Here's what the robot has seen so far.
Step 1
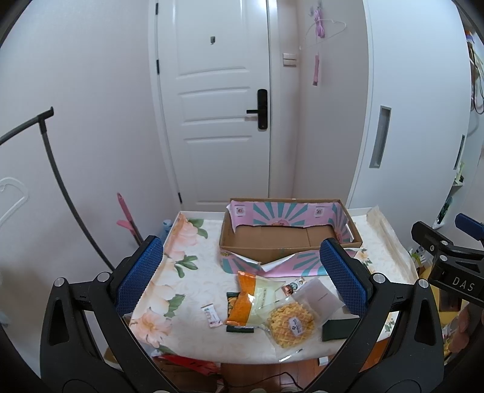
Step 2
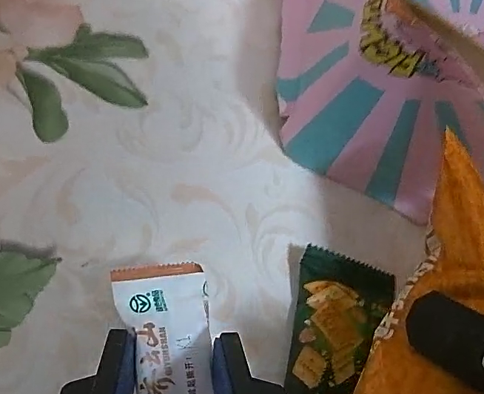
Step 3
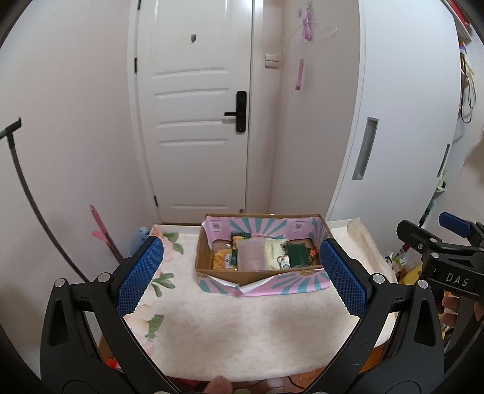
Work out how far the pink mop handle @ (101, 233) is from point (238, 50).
116.2 cm.
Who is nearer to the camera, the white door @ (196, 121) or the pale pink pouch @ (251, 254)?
The pale pink pouch.
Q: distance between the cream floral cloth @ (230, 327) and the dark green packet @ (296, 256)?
23.6 cm.
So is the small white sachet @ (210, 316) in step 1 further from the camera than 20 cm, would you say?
Yep.
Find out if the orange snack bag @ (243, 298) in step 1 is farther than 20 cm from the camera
Yep.
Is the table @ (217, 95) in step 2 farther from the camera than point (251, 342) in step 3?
Nope.
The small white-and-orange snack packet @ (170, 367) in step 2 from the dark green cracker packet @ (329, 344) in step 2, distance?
7.5 cm.
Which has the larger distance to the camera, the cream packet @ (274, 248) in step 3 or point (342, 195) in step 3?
Point (342, 195) in step 3.
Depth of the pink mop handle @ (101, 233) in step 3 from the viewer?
52.2 cm.
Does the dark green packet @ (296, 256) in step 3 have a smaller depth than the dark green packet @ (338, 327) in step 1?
Nope.
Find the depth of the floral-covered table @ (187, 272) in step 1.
41.2 cm.
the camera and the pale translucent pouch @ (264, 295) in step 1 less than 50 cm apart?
Yep.
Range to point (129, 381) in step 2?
10.3 cm.
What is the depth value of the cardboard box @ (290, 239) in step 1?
49.0 cm.
